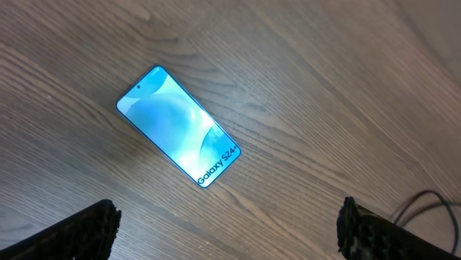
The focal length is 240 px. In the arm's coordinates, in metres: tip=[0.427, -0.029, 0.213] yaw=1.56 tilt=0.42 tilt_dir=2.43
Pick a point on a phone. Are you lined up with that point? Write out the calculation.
Phone: at (178, 135)
Spot straight below the gripper: (184, 133)
Offset right in the image: about -0.008 m
Offset up in the image: about -0.002 m
Image right, in the arm's axes = (cos(yaw), sin(yaw)) = (cos(1.56), sin(1.56)) = (0.011, 1.000)
Image up, in the arm's axes = (-sin(yaw), cos(yaw)) = (-1.000, 0.011)
Move = offset right * image right + offset up * image up = -0.008 * (0.011, 1.000) + (-0.002) * (-1.000, 0.011) = (0.002, -0.008) m
Target = tip + move = (0.427, -0.029) + (0.002, -0.008) = (0.429, -0.037) m
Length of the move = sqrt(0.002^2 + (-0.008)^2) = 0.008 m
Lined up (within 0.02 m)? 0.008 < 0.02, so yes
